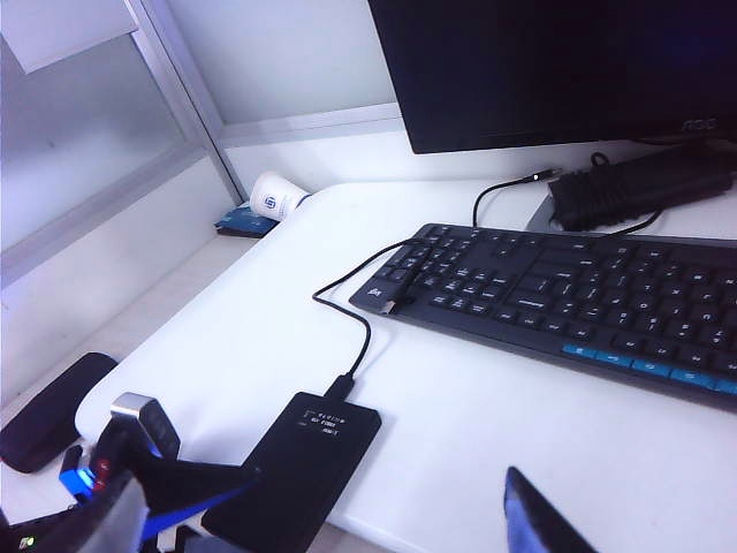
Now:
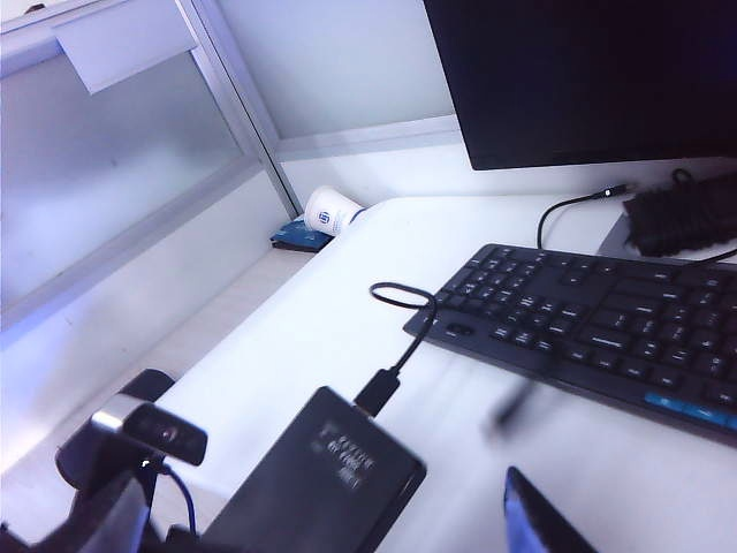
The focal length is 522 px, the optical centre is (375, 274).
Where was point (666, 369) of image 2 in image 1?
[581, 323]
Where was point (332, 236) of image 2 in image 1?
[277, 221]
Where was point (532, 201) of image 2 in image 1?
[468, 184]
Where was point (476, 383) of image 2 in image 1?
[416, 346]
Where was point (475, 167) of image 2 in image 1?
[415, 151]
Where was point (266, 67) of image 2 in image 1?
[210, 52]
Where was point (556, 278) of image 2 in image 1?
[489, 251]
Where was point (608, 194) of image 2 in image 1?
[536, 178]
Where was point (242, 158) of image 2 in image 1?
[185, 144]
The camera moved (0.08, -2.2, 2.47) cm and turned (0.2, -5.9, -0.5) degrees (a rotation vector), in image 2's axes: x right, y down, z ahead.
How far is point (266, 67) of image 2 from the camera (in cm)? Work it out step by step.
Same point in image 1: (210, 52)
Lens distortion: small
With the camera's turn undone = (210, 52) rotated by (-0.2, 5.9, 0.5) degrees = (270, 59)
Disparity in y = 59 - 67 = -8 px, too small to triangulate
Depth by eye ≈ 80.0 cm
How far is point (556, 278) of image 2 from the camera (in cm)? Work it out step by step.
Same point in image 1: (489, 251)
Lens distortion: small
With the camera's turn undone = (489, 251) rotated by (-0.2, 5.9, 0.5) degrees = (547, 253)
Disparity in y = 253 - 278 = -25 px
Pixels from centre = 253 - 274 = -21 px
Depth = (focal length × move down - pixels from centre × move ahead) / disparity = (522 × (-2.2) - (-21) × 2.47) / (-25) = (-1148.4 - (-51.87)) / (-25) = -1096.53 / (-25) = 43.9 cm
